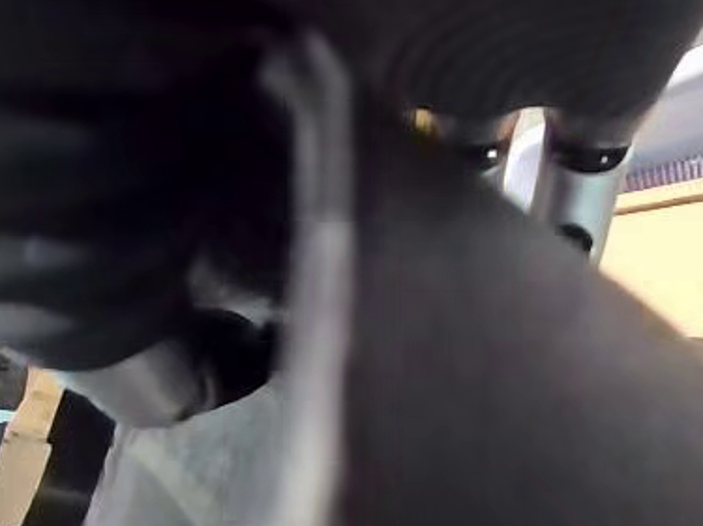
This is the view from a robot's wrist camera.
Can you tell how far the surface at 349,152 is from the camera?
It's about 2.6 inches away.
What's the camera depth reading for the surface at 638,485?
That's 2.5 inches.
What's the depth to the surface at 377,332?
Depth: 2.4 inches.
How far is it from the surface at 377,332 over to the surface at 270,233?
Somewhere around 0.8 inches.
